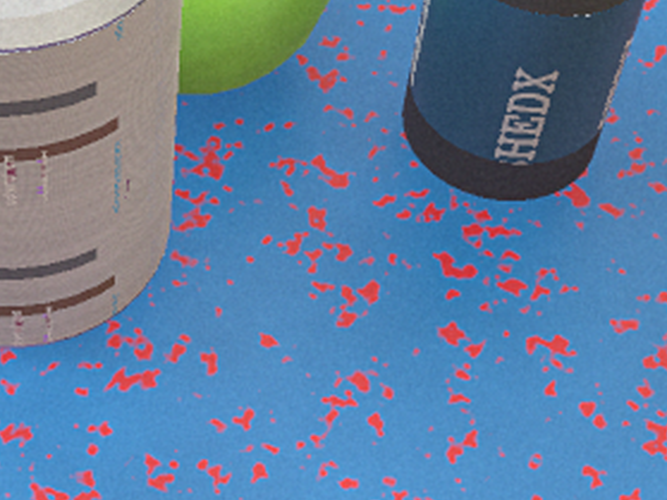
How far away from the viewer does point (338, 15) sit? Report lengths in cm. 51.7 centimeters
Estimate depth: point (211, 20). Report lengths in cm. 45.3 centimeters
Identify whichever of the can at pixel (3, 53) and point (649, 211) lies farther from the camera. point (649, 211)
